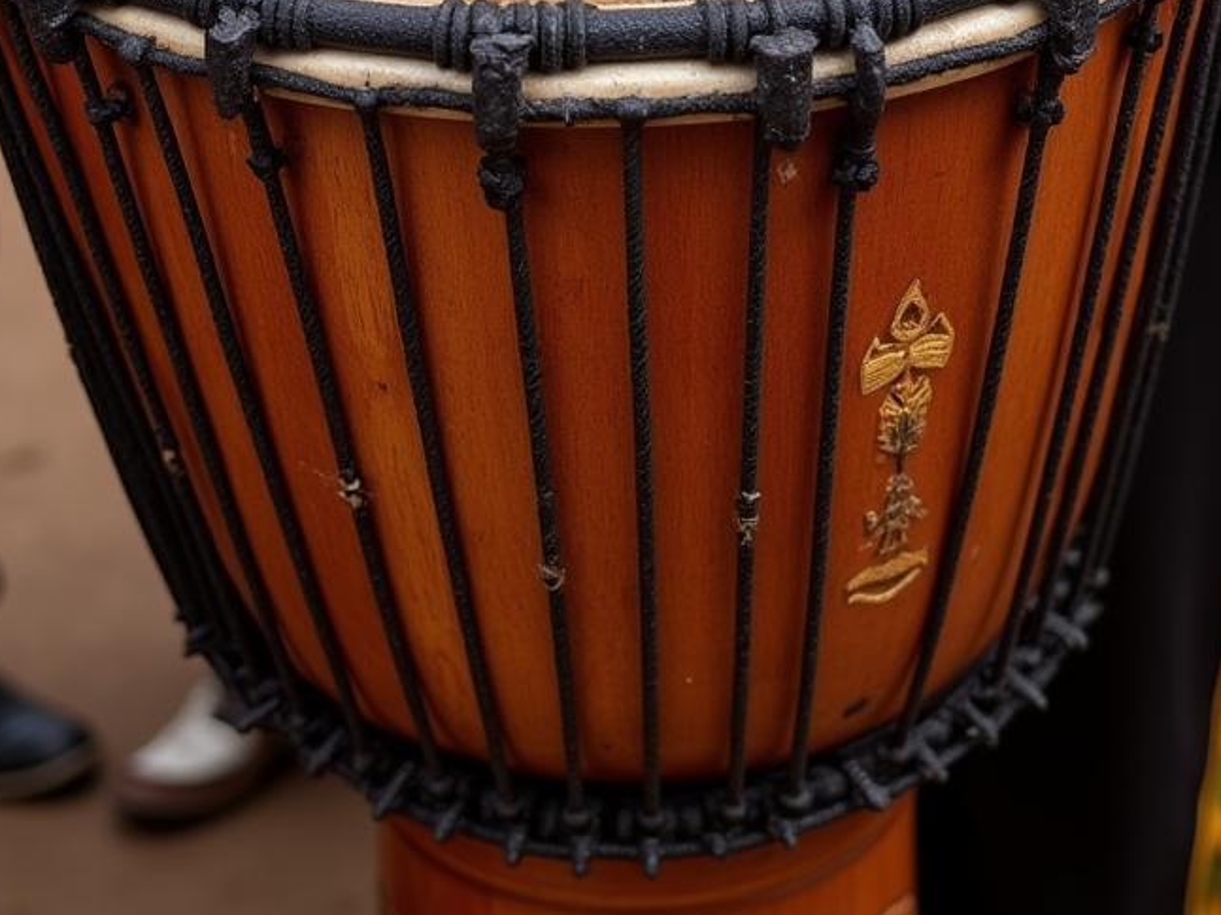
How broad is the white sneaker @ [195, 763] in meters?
Probably around 0.09 meters.
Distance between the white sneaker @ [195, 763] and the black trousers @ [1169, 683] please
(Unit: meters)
My estimate is 0.97 meters.
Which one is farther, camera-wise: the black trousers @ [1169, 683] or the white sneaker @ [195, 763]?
The white sneaker.
